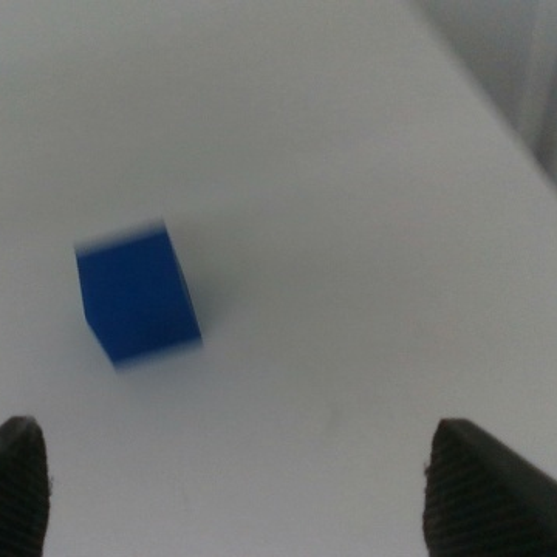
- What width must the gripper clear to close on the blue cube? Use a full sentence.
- From the image, the width of the blue cube is estimated at 0.052 m.
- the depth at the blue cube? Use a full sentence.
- The camera sees the blue cube at a depth of 0.343 m.
